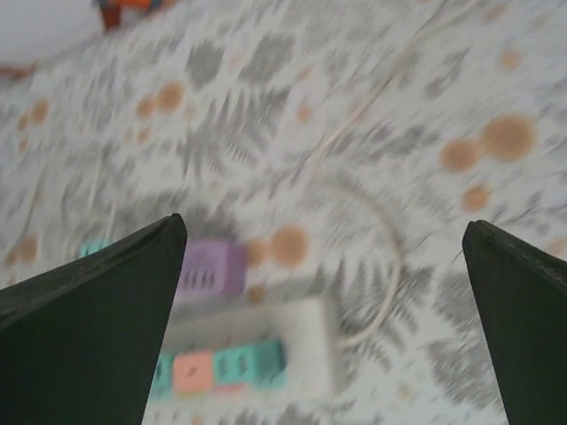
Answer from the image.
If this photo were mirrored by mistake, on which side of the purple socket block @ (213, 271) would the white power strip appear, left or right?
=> left
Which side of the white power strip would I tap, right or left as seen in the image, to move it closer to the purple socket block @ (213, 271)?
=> right
